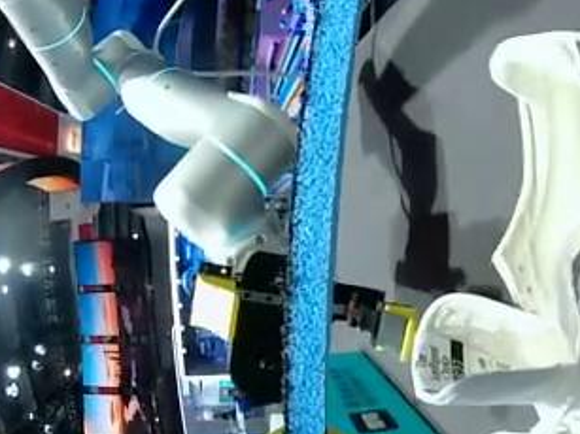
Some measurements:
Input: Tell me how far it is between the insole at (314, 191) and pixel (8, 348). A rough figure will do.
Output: Straight line: 6.89 meters.
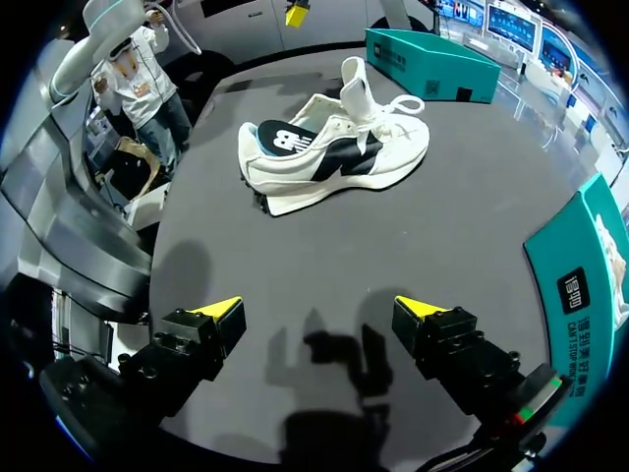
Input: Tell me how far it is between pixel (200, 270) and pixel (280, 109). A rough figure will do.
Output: Straight line: 0.40 meters.
